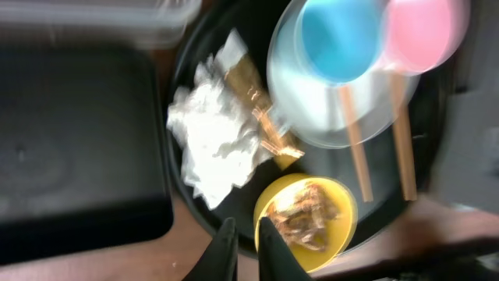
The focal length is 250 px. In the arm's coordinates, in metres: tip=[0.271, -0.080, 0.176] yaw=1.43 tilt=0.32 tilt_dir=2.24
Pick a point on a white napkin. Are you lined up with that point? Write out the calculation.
White napkin: at (214, 144)
Spot straight below the gripper: (212, 138)
Gap right in the picture ≈ 0.003 m
Gap up in the picture ≈ -0.007 m
Picture right, in the arm's axes = (cos(yaw), sin(yaw)) = (cos(1.43), sin(1.43)) = (0.140, 0.990)
Picture up, in the arm's axes = (-sin(yaw), cos(yaw)) = (-0.990, 0.140)
Move = gap right × picture right + gap up × picture up = 0.003 × (0.140, 0.990) + (-0.007) × (-0.990, 0.140) = (0.007, 0.002) m
Target = tip + move = (0.271, -0.080) + (0.007, 0.002) = (0.278, -0.078) m
Distance to move = √(0.007² + 0.002²) = 0.007 m
Lined up (within 0.02 m)? 0.007 < 0.02, so yes
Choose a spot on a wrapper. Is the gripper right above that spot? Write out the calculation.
Wrapper: at (261, 109)
Spot straight below the gripper: (212, 138)
Gap right in the picture ≈ 0.048 m
Gap up in the picture ≈ 0.029 m
Picture right, in the arm's axes = (cos(yaw), sin(yaw)) = (cos(1.43), sin(1.43)) = (0.140, 0.990)
Picture up, in the arm's axes = (-sin(yaw), cos(yaw)) = (-0.990, 0.140)
Move = gap right × picture right + gap up × picture up = 0.048 × (0.140, 0.990) + 0.029 × (-0.990, 0.140) = (-0.022, 0.052) m
Target = tip + move = (0.271, -0.080) + (-0.022, 0.052) = (0.249, -0.028) m
Distance to move = √((-0.022)² + 0.052²) = 0.056 m
Lined up (within 0.02 m)? 0.056 ≥ 0.02, so no
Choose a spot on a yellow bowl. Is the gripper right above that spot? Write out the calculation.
Yellow bowl: at (307, 218)
Spot straight below the gripper: (212, 138)
Gap right in the picture ≈ 0.114 m
Gap up in the picture ≈ -0.106 m
Picture right, in the arm's axes = (cos(yaw), sin(yaw)) = (cos(1.43), sin(1.43)) = (0.140, 0.990)
Picture up, in the arm's axes = (-sin(yaw), cos(yaw)) = (-0.990, 0.140)
Move = gap right × picture right + gap up × picture up = 0.114 × (0.140, 0.990) + (-0.106) × (-0.990, 0.140) = (0.121, 0.098) m
Target = tip + move = (0.271, -0.080) + (0.121, 0.098) = (0.392, 0.018) m
Distance to move = √(0.121² + 0.098²) = 0.156 m
Lined up (within 0.02 m)? 0.156 ≥ 0.02, so no
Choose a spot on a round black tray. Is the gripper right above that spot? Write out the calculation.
Round black tray: at (323, 163)
Spot straight below the gripper: (212, 138)
Gap right in the picture ≈ 0.144 m
Gap up in the picture ≈ -0.045 m
Picture right, in the arm's axes = (cos(yaw), sin(yaw)) = (cos(1.43), sin(1.43)) = (0.140, 0.990)
Picture up, in the arm's axes = (-sin(yaw), cos(yaw)) = (-0.990, 0.140)
Move = gap right × picture right + gap up × picture up = 0.144 × (0.140, 0.990) + (-0.045) × (-0.990, 0.140) = (0.065, 0.136) m
Target = tip + move = (0.271, -0.080) + (0.065, 0.136) = (0.336, 0.056) m
Distance to move = √(0.065² + 0.136²) = 0.151 m
Lined up (within 0.02 m)? 0.151 ≥ 0.02, so no
